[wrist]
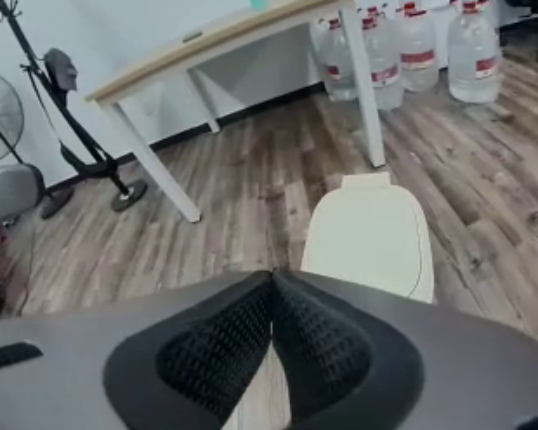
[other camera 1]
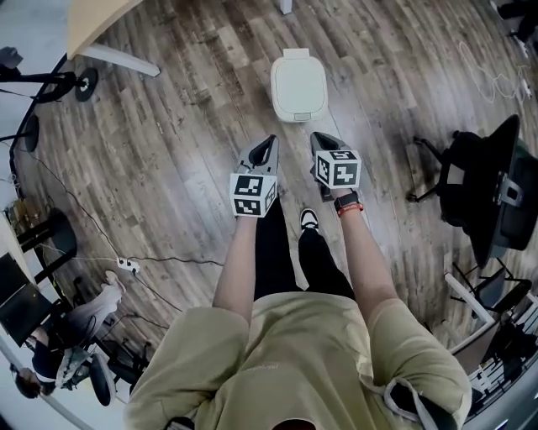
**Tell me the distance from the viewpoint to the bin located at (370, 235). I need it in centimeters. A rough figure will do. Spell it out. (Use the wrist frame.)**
Fifty-one centimetres.

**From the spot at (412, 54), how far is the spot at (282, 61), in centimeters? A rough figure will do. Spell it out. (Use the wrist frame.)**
Ninety-two centimetres.

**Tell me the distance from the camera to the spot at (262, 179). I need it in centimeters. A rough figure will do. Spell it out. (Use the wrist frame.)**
One hundred forty-five centimetres.

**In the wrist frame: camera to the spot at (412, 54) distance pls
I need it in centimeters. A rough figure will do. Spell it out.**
One hundred twenty-seven centimetres.

